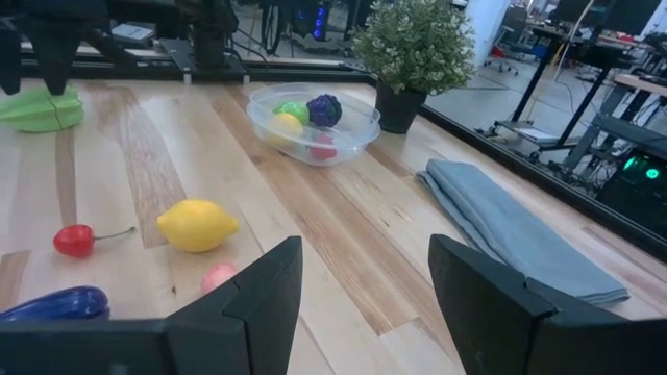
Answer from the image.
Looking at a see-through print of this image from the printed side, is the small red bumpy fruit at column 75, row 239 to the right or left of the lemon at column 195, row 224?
left

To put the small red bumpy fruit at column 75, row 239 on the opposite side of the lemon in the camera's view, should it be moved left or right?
right

